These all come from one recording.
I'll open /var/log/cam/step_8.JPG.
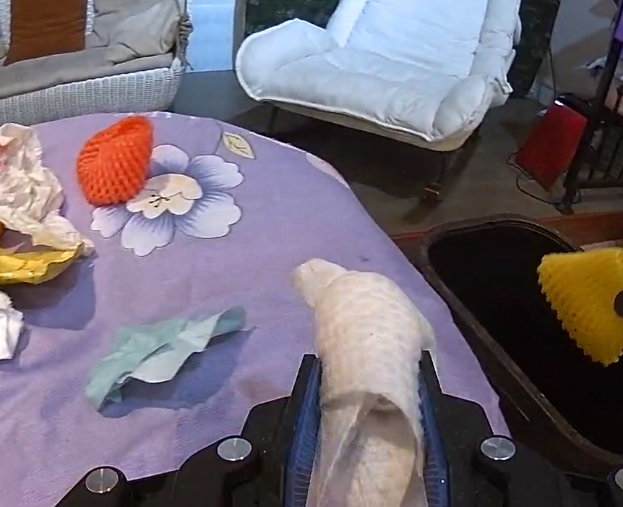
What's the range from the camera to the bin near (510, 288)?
49.4 cm
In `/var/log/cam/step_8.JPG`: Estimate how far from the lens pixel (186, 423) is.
20.2 cm
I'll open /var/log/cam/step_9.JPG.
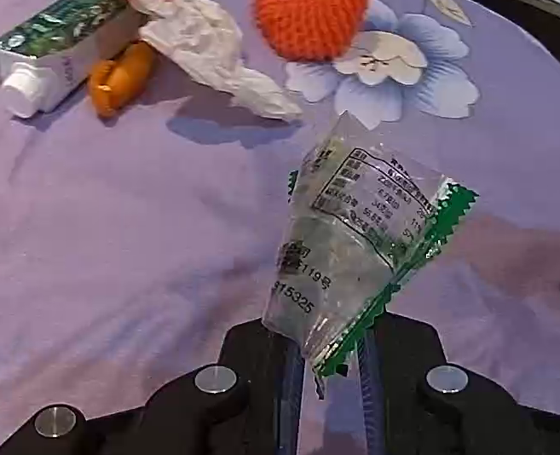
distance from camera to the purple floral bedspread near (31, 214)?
25.3 cm
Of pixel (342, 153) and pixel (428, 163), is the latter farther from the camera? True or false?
true
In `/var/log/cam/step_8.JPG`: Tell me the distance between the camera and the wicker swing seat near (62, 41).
140.9 cm
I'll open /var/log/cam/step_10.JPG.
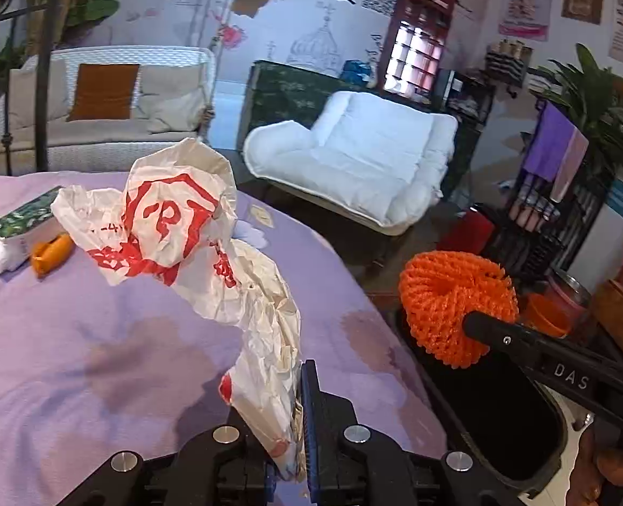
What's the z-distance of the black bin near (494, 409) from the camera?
41.0 cm
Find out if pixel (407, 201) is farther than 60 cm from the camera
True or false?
true
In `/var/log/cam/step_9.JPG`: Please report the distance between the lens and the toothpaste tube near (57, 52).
29.1 cm
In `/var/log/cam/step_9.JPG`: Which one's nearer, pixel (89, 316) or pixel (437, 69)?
pixel (89, 316)
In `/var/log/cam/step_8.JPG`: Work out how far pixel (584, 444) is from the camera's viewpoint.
23.1 cm
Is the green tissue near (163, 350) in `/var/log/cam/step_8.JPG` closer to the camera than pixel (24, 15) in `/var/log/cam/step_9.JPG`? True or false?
true
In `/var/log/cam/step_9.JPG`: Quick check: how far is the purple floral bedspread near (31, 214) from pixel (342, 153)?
20.2 cm
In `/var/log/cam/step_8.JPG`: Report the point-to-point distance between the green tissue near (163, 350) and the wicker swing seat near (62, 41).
175.0 cm
